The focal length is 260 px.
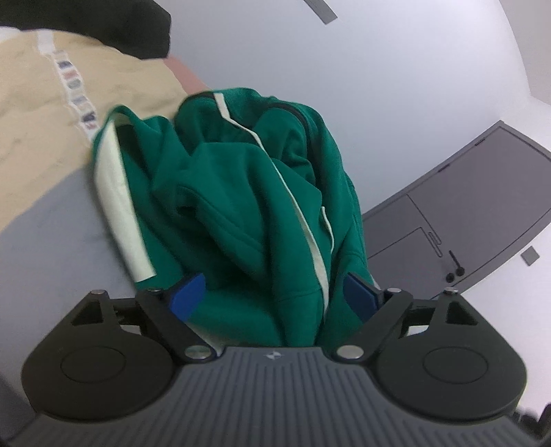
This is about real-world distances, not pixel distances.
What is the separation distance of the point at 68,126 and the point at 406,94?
5.619 feet

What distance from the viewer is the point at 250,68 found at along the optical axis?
124.5 cm

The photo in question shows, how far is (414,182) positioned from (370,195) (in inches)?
14.88

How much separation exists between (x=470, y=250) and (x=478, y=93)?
1.19 meters

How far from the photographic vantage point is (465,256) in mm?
1173

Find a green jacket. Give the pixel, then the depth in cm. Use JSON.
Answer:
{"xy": [240, 192], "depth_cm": 21.5}

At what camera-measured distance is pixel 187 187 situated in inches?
7.65

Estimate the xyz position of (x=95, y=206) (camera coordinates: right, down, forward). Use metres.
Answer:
(-0.143, -0.011, 0.165)

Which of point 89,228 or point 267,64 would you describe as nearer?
point 89,228

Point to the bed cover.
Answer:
(41,144)

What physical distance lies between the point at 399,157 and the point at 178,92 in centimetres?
163.6

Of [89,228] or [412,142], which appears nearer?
[89,228]

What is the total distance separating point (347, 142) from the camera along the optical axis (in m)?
1.55

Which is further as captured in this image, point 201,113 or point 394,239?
point 394,239

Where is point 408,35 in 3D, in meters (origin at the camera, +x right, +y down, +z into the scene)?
(0.789, -1.117, 1.112)

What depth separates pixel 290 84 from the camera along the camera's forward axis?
1.32 meters

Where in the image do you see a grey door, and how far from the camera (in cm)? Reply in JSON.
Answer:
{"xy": [464, 206], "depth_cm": 134.4}

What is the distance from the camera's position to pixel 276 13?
1.05 meters

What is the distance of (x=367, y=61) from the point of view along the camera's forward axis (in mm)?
1234

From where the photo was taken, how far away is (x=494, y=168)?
130.4 cm
